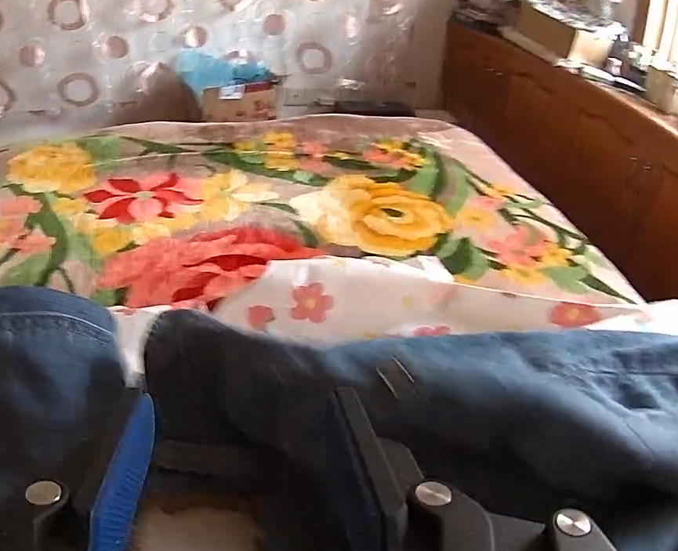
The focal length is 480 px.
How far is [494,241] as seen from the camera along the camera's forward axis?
95.6 cm

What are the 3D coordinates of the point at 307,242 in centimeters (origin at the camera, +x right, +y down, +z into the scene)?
(-5.4, -5.7, 85.4)

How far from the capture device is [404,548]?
2.70 inches

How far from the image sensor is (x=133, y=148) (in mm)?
1025

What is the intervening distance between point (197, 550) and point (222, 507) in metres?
0.02

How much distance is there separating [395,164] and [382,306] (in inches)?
25.30

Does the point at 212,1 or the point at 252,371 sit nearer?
the point at 252,371

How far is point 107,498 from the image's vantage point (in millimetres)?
69

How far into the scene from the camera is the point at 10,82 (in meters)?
1.37

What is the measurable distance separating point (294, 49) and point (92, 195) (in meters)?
1.17

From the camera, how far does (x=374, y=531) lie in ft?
0.24

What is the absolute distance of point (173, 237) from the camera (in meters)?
0.80

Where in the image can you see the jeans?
(524, 409)

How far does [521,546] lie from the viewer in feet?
0.22

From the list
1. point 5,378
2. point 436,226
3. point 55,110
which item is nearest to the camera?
point 5,378

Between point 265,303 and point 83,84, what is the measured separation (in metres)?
1.44

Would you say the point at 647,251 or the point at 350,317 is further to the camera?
the point at 647,251

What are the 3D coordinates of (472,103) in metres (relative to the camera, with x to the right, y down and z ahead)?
(0.579, -0.706, 1.909)
